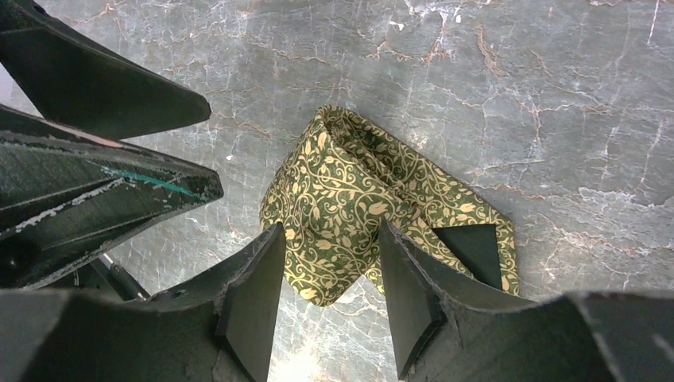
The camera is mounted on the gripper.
So how far away from us is the point at x=498, y=293 in this picture?
8 centimeters
What's the length of the vector from the point at x=415, y=33 to the point at x=498, y=293?
16 centimeters
Would you say the point at x=261, y=223 sits under 32 centimeters away from the camera? Yes or no?
yes
What is the distance between the camera and the point at x=298, y=44?
23 centimeters
How far does the point at x=639, y=18 lie from the point of view of this shot?
15 centimeters
